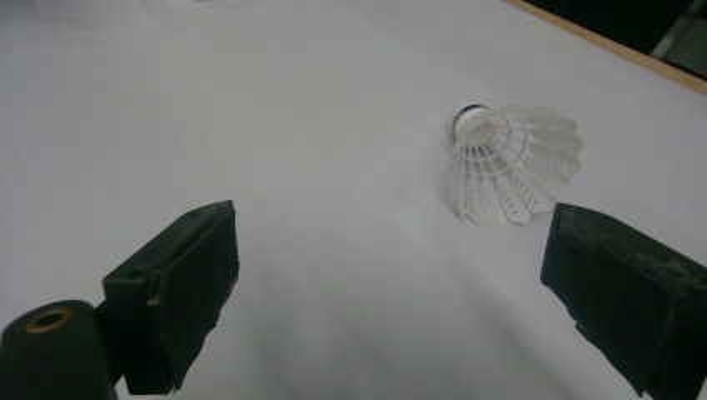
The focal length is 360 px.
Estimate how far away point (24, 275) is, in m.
0.143
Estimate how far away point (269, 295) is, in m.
0.149
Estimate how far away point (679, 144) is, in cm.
26.0
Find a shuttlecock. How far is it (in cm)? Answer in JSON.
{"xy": [509, 160], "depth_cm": 21.5}
